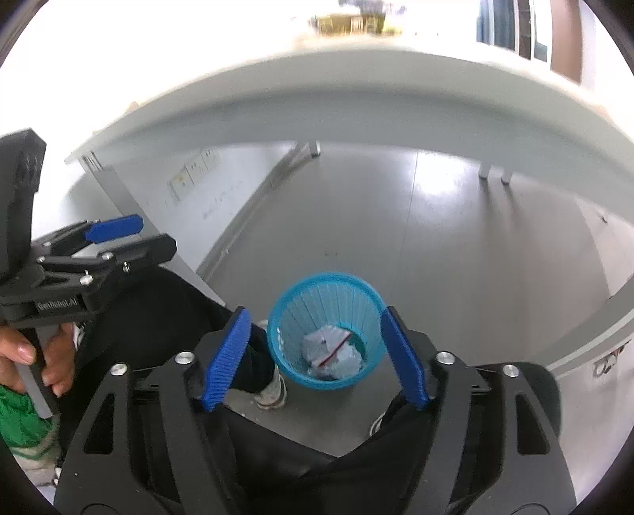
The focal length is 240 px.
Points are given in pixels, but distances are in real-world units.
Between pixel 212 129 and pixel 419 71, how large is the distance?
0.141 m

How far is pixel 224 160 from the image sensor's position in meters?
0.913

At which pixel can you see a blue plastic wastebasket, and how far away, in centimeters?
[327, 329], 67.6 centimeters

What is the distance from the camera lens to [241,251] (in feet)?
3.368

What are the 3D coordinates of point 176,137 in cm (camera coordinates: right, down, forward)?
(-11.9, -9.7, 16.6)

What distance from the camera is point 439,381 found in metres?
0.063

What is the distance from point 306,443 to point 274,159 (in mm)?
1298

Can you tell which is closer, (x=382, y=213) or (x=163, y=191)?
(x=163, y=191)

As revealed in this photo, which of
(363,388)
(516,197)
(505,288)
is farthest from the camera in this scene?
(516,197)

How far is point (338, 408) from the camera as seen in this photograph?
1.924ft

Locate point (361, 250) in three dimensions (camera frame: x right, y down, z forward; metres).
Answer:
(0.176, 0.000, 0.928)

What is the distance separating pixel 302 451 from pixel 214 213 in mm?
912

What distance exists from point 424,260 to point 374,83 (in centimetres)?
85.6

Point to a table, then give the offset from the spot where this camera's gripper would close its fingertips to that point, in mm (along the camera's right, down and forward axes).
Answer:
(357, 99), offset (20, -112, -26)

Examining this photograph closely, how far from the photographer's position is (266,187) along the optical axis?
1236 millimetres

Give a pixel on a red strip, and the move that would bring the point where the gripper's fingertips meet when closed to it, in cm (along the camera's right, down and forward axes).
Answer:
(331, 355), offset (4.1, 23.7, 46.8)

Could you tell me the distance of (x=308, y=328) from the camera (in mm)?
701

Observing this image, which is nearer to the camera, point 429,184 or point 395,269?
point 395,269

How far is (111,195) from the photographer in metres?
0.389

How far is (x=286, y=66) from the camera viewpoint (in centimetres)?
9.8
